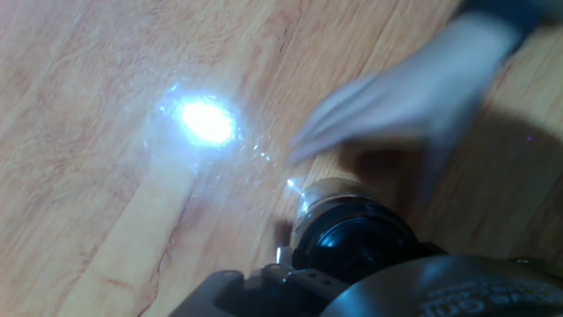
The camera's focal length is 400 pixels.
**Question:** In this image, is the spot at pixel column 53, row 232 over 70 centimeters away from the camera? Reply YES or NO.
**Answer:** NO

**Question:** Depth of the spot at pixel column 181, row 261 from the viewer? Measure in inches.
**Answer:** It's roughly 12.0 inches from the lens.

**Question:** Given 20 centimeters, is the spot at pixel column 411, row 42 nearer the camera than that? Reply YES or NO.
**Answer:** NO

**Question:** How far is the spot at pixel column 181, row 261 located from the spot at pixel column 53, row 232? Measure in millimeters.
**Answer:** Around 98 millimeters, point to point.

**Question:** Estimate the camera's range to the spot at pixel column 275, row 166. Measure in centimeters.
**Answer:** That's 30.6 centimeters.

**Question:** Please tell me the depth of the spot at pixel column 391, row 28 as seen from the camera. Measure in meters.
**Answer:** Close to 0.306 meters.

